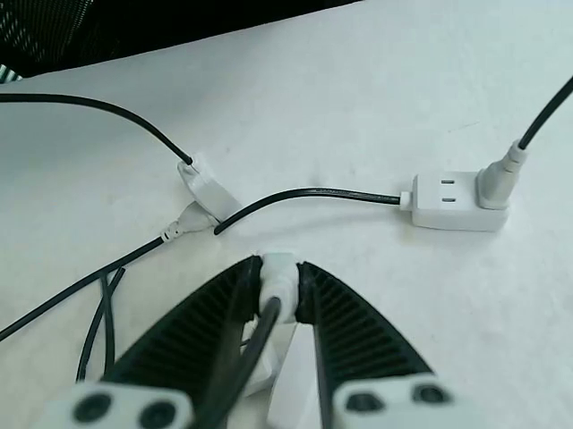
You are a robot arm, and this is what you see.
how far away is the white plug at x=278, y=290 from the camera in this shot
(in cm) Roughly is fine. about 12 centimetres
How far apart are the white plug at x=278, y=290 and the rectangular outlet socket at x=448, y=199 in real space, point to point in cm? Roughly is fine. about 15 centimetres
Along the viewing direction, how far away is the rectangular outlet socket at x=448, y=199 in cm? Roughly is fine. about 23 centimetres
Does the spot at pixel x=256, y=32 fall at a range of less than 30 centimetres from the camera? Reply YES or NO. NO
